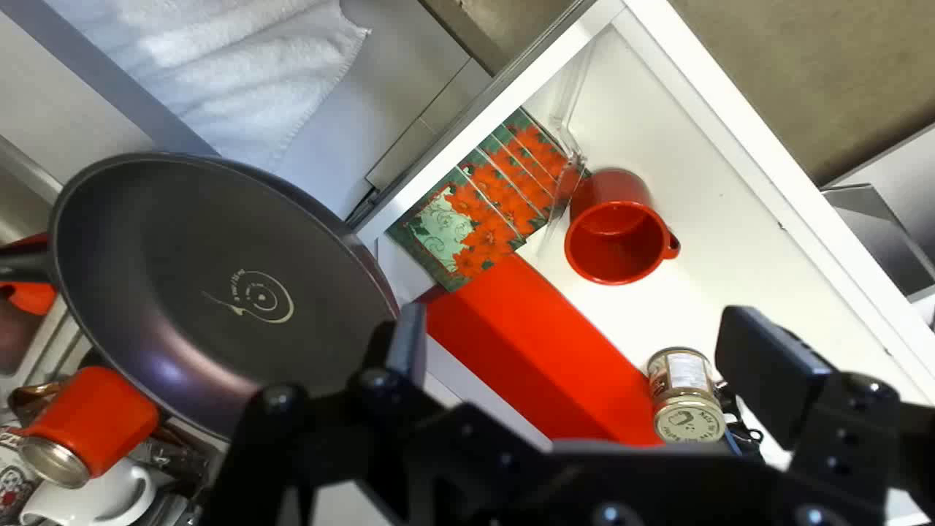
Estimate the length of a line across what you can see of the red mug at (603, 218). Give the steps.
Physical size ~ 11.3 cm
Edge pixels: (582, 181), (639, 278)
Apparent size = sqrt((639 - 582)**2 + (278 - 181)**2) = 113 px
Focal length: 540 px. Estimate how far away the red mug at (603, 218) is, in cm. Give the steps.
Distance = focal length * physical size / apparent size = 540 * 11.3 / 113 = 54.0 cm
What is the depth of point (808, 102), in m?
1.380
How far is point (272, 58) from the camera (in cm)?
65.4
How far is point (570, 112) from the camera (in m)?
0.522
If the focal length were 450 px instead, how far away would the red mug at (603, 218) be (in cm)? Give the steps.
Distance = focal length * physical size / apparent size = 450 * 11.3 / 113 = 45.0 cm
